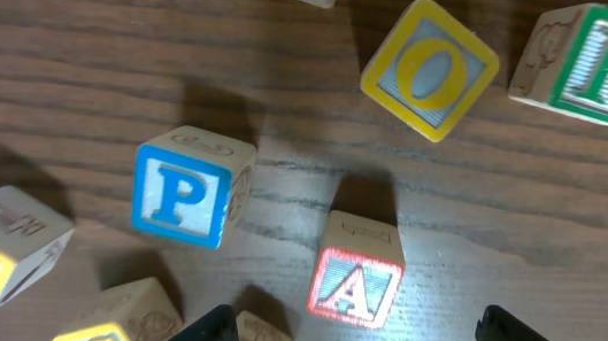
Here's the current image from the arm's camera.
Which way should someone move the pale block at [130, 322] so it appears centred left-to-right in the photo, with the camera unchanged?
=> right
What camera-frame translation would place the yellow-framed block at [455, 93] exactly where the pale block at [130, 322] is (left/right, up/down, forward/back)? (Unit: m) Use signs: + is left and up and forward.
=> (0.117, -0.079, 0.038)
From what you can see, is the yellow-framed block at [455, 93] too wide to fit between fingers opened to 0.041 meters? Answer yes or no.
=> No
